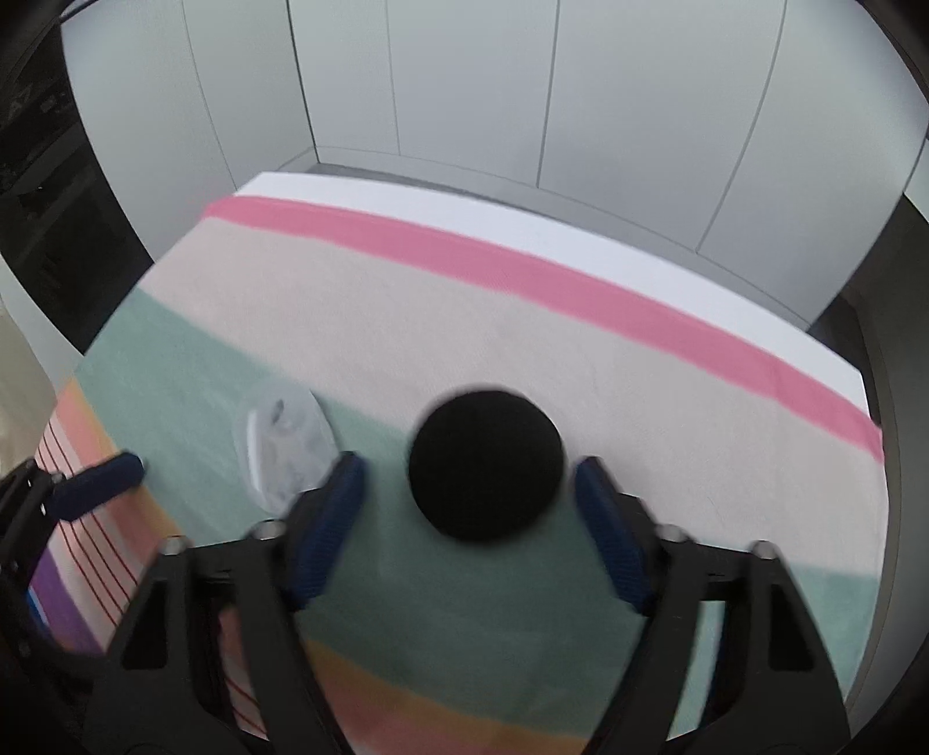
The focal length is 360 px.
(1) What's the black foam ball's width, in centimeters? A rough figure will do.
Solution: 5
